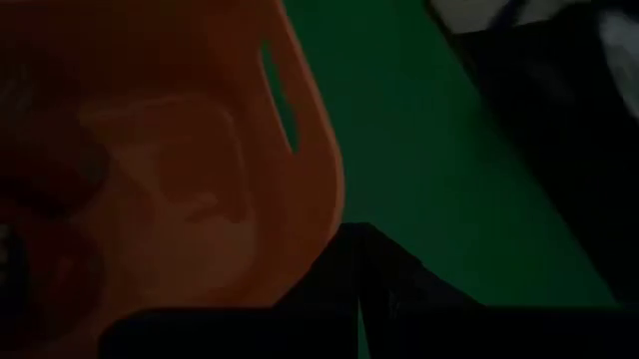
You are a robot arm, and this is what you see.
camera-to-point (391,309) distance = 2.5 inches
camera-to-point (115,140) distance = 8.4 inches
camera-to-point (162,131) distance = 8.7 inches
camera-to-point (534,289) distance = 9.1 inches
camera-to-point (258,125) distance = 8.7 inches
